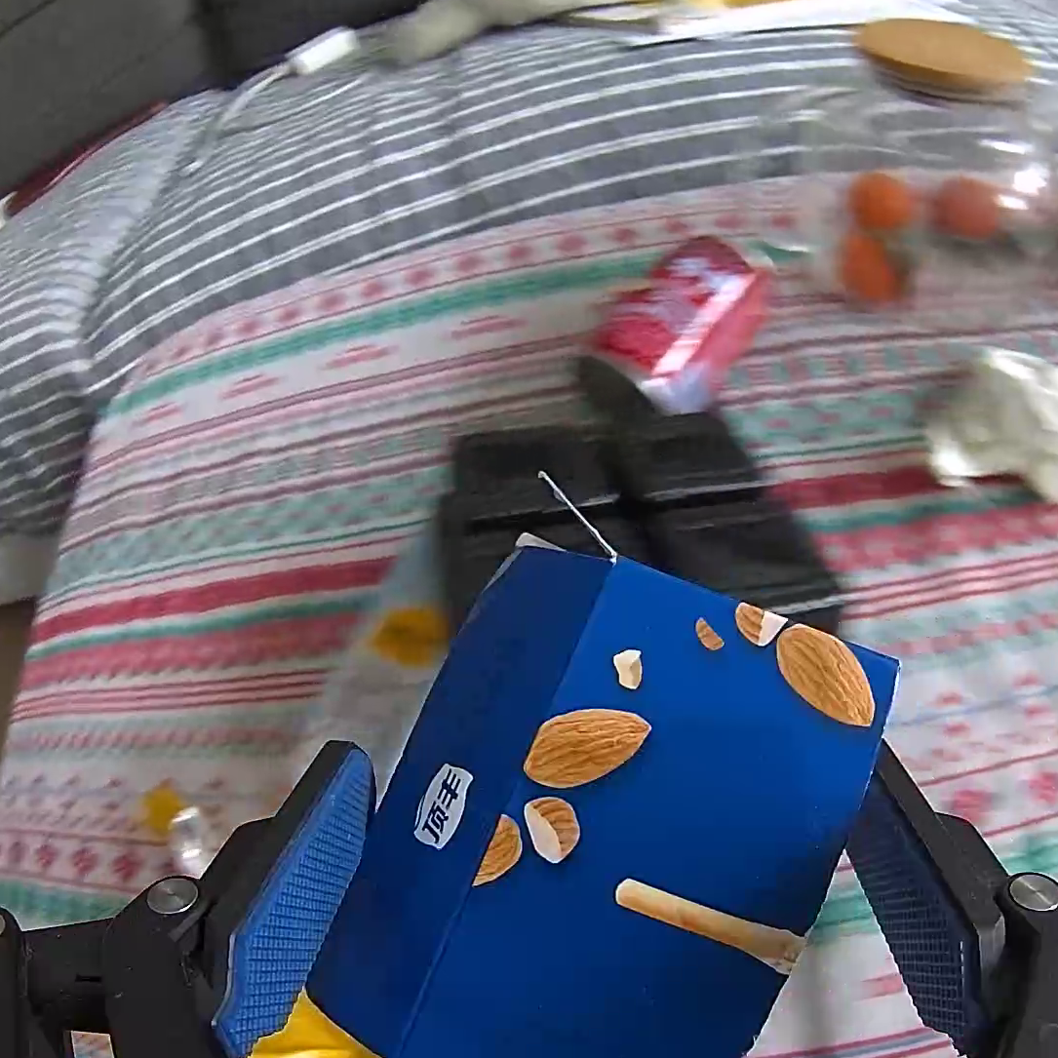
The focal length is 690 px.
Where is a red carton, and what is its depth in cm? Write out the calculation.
Location: (684, 319)
Endpoints: (622, 292), (730, 365)
Size in the image = sqrt((730 - 622)^2 + (365 - 292)^2) = 130 px
Physical size: about 5.1 cm
Depth = focal length * physical size / size in the image = 690 * 5.1 / 130 = 27.1 cm
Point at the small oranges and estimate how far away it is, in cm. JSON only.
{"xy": [886, 220], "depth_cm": 26.1}
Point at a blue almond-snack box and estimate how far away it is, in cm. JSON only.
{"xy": [605, 846], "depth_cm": 9.1}
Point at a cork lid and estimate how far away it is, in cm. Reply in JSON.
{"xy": [945, 55], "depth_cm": 21.1}
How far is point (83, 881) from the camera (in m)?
0.209
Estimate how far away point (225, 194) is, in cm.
39.2
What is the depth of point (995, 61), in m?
0.207
